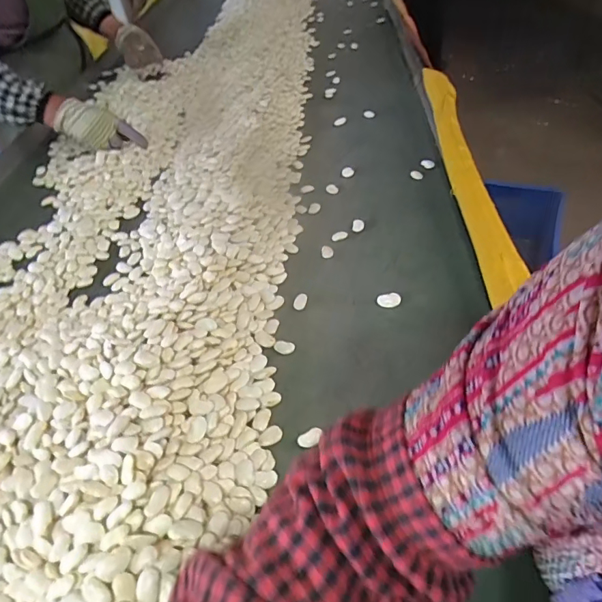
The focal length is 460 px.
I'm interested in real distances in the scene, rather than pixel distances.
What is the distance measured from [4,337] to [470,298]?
562 millimetres

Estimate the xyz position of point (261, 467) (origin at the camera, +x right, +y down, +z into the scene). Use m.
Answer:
(-0.035, 0.151, 0.413)

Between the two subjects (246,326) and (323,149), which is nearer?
(246,326)

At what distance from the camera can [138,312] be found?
54.3 centimetres

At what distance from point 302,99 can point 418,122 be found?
265 mm

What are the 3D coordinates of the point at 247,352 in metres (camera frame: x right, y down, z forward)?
(-0.060, 0.058, 0.513)

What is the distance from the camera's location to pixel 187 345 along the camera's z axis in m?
0.489

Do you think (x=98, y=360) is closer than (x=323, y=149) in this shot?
Yes

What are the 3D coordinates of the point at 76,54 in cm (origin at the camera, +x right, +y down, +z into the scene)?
(-54.6, -60.1, 111.4)

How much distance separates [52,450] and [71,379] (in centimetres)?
7.4

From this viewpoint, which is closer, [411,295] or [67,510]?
[67,510]

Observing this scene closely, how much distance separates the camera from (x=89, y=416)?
17.42 inches

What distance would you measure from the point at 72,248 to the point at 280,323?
36.6 centimetres

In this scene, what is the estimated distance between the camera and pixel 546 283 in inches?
7.75

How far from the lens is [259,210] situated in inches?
27.53

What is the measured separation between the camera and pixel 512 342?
0.654 feet

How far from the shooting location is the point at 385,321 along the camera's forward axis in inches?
21.19

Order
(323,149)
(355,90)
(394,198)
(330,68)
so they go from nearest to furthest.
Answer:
(394,198) → (323,149) → (355,90) → (330,68)

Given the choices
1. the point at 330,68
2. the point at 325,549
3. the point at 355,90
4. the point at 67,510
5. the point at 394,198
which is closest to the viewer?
the point at 325,549

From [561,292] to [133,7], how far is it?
2.789 meters

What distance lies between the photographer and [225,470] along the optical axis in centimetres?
41.2

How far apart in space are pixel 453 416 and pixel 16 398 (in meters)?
0.473

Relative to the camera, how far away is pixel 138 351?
0.471 meters
